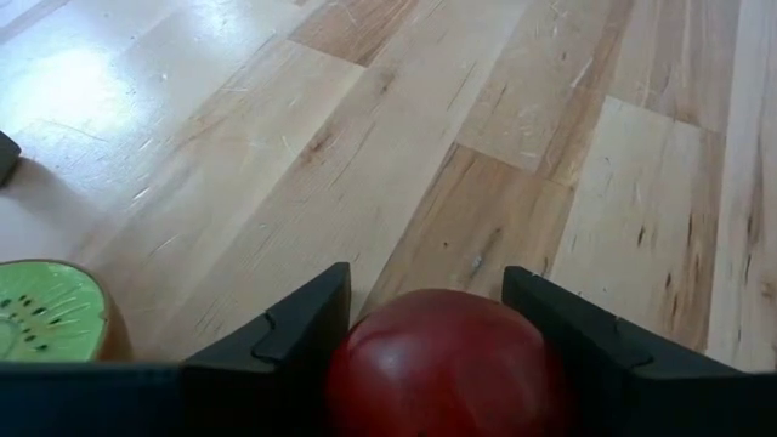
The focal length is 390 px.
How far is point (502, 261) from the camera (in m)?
0.116
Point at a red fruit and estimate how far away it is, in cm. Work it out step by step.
Location: (446, 370)
Endpoints: (332, 363), (559, 363)
Apparent size = 559 - 332 = 227 px
Real size ≈ 4.2 cm
Depth = focal length × real size / apparent size = 390 × 4.2 / 227 = 7.2 cm
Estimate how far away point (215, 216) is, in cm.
12.0
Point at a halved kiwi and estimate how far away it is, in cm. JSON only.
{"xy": [61, 317], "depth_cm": 7.7}
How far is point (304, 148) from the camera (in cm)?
13.4
